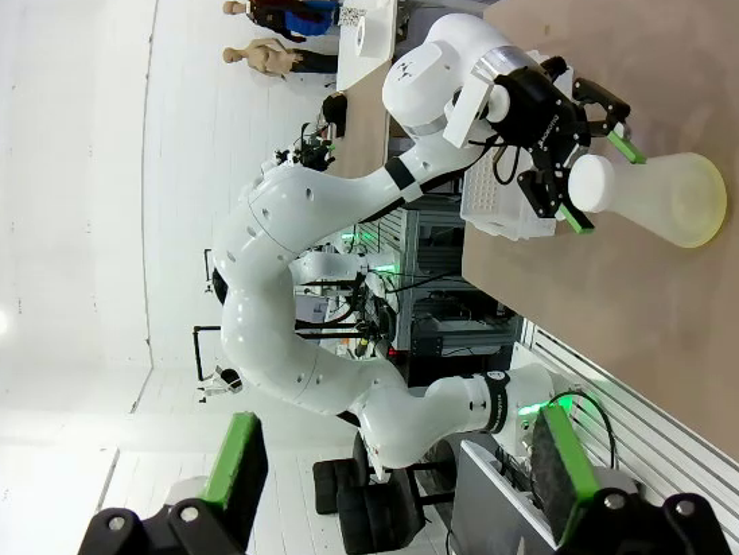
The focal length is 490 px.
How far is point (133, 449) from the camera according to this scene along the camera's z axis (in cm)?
337.9

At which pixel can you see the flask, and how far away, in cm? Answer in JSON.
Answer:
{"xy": [668, 198], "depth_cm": 38.8}

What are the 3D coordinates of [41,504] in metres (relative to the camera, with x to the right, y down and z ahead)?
(-2.210, 1.499, 2.487)

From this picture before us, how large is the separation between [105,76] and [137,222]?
5.030 ft

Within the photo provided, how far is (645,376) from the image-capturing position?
523mm

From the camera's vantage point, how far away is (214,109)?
176.91 inches

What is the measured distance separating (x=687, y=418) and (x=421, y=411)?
46.3 cm

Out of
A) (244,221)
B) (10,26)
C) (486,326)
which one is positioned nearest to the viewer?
(244,221)

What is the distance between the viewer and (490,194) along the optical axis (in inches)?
34.53

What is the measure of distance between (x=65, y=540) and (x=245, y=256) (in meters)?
2.85

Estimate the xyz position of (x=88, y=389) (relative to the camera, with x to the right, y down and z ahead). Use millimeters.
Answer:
(-2718, 1068, 4084)

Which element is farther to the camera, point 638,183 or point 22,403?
point 22,403

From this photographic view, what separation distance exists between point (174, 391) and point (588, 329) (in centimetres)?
448.3

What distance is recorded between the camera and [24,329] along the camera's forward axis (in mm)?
4231

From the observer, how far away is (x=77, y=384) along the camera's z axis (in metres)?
4.11

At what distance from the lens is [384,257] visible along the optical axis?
2.02 m

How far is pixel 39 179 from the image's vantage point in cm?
403.0

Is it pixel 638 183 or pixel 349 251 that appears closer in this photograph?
pixel 638 183
